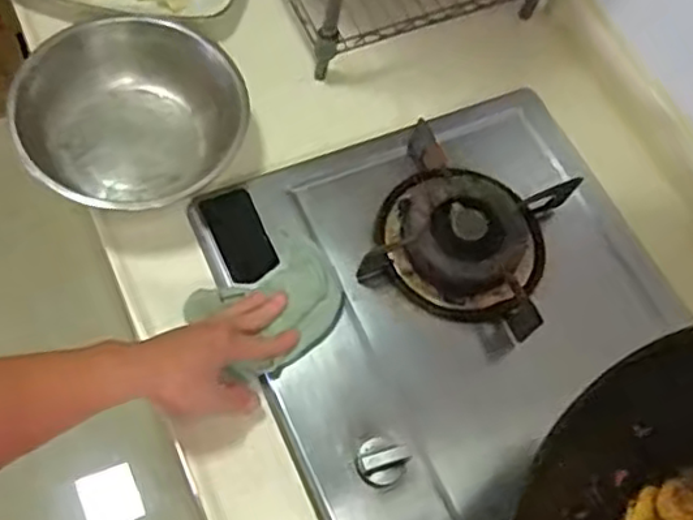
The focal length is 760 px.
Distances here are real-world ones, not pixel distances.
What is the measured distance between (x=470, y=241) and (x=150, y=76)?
0.377 metres

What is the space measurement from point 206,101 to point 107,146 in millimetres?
117

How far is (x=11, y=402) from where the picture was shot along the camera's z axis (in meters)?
0.458

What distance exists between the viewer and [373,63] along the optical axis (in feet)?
2.859

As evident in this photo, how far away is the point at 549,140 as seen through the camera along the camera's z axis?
87.9 centimetres

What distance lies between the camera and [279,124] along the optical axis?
33.55 inches

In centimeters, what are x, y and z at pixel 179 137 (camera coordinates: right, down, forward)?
(-18.3, -13.2, 80.8)

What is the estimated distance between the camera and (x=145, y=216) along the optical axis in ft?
2.455

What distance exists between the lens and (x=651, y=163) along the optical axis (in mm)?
857

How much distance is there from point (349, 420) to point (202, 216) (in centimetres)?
24.6

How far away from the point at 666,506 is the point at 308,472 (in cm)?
27.8

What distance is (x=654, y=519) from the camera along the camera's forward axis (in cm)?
60.5

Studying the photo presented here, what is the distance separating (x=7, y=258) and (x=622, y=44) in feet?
5.011

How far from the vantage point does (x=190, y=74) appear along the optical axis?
0.807 m

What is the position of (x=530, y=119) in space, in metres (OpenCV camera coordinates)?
(0.189, -0.150, 0.867)

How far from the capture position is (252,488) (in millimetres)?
658

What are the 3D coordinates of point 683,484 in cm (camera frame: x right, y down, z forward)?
(24.2, 16.7, 61.2)

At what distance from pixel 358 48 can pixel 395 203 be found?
186 millimetres
